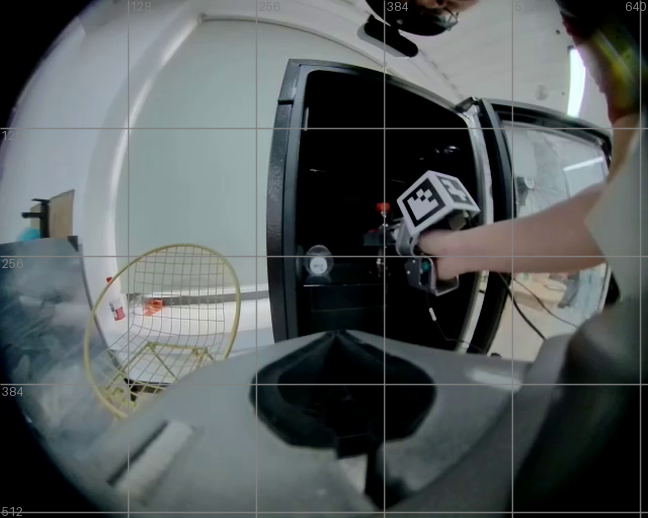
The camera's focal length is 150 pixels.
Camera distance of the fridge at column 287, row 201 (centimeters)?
About 16.7cm.
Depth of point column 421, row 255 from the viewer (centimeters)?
About 20.0cm.
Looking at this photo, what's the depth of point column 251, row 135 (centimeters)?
About 61.3cm.
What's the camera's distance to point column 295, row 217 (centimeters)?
About 17.1cm.
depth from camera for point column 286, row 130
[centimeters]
About 15.5cm.
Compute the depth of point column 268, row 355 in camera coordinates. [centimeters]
About 6.9cm.
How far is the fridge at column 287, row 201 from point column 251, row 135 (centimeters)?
About 79.8cm.
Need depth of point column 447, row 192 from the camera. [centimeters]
About 14.6cm.
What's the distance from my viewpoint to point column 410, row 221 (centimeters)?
About 19.1cm.
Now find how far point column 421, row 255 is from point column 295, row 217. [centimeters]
About 18.1cm.
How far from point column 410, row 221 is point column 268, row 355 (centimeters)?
About 21.4cm.
